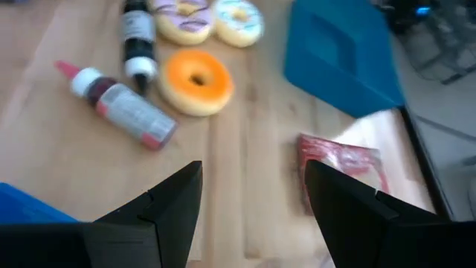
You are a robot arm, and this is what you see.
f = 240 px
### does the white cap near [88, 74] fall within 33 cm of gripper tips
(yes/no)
yes

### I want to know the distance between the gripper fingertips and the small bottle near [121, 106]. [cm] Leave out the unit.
15.6

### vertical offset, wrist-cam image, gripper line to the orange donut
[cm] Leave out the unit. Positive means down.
-1.0

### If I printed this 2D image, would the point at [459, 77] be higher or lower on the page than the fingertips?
higher

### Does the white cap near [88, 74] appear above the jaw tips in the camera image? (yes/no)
yes

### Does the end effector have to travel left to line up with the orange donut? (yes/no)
yes

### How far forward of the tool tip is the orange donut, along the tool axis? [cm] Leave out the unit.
16.4

